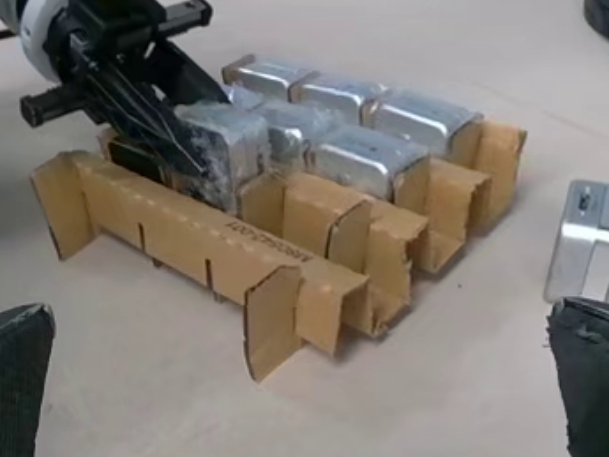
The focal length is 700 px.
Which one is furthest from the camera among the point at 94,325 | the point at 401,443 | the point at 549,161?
the point at 549,161

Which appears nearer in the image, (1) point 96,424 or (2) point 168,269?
(1) point 96,424

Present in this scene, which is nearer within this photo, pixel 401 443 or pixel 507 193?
pixel 401 443

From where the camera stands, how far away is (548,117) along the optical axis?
16.54 inches

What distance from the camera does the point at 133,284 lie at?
12.51 inches

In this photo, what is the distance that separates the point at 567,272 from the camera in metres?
0.283

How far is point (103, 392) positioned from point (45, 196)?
0.105 meters

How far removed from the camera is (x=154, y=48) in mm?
334

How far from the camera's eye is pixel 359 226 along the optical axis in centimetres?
28.5

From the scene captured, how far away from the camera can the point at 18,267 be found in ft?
1.095

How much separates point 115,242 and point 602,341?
0.289 metres

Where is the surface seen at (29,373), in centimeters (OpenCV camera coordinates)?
(-3.6, 1.9, 8.7)

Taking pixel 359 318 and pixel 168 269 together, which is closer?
pixel 359 318

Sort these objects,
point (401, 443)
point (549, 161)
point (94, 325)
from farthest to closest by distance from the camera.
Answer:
point (549, 161), point (94, 325), point (401, 443)

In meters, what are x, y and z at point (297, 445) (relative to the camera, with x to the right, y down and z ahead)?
(-0.003, 0.076, 0.241)

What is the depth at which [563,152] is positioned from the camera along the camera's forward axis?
0.386 metres

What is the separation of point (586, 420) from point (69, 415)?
21.2cm

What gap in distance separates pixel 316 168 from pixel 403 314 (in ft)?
0.249

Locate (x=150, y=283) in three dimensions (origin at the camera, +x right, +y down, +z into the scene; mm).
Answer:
(-71, 25, 318)

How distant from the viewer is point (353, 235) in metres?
0.284

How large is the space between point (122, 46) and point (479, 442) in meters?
0.222

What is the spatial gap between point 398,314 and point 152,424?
0.358ft

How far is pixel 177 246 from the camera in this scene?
30.2 cm
